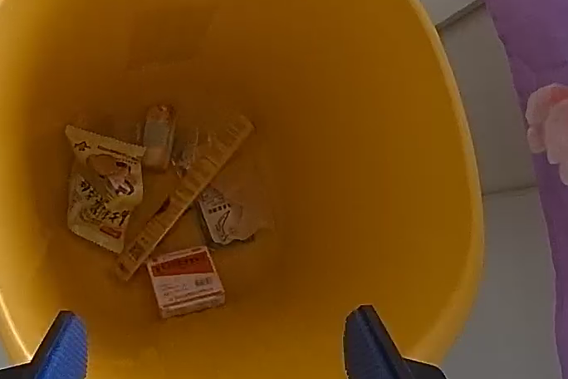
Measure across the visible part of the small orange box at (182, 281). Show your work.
Real size ≈ 5.0 cm
Endpoints: (153, 289), (217, 273)
Apparent size = √((217 - 153)² + (289 - 273)²) = 66 px
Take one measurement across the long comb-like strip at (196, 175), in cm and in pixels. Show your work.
Real size ≈ 15.8 cm
Endpoints: (117, 272), (245, 117)
Apparent size = √((245 - 117)² + (272 - 117)²) = 201 px
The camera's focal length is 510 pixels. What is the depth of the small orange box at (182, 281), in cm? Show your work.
Distance = focal length · real size / apparent size = 510 · 5.0 / 66 = 38.6 cm
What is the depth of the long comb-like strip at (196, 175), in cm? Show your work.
Distance = focal length · real size / apparent size = 510 · 15.8 / 201 = 40.1 cm
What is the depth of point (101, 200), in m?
0.36
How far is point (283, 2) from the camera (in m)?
0.26
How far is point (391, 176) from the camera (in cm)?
26.7
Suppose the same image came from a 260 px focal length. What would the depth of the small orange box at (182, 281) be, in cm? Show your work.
Distance = focal length · real size / apparent size = 260 · 5.0 / 66 = 19.7 cm
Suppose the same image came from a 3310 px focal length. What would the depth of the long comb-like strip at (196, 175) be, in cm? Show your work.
Distance = focal length · real size / apparent size = 3310 · 15.8 / 201 = 260.2 cm
